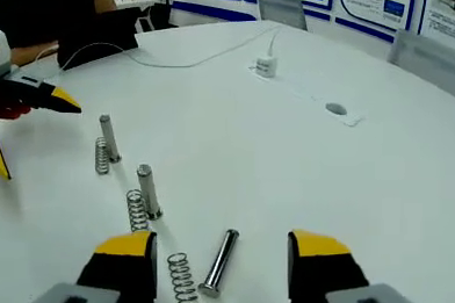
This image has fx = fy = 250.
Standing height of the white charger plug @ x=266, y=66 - 0.040 m
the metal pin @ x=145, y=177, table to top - 0.057 m
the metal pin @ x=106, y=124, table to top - 0.056 m
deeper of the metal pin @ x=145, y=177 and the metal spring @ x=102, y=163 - the metal spring
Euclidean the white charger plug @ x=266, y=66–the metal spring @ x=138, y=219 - 0.373 m
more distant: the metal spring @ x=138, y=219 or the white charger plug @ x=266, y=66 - the white charger plug
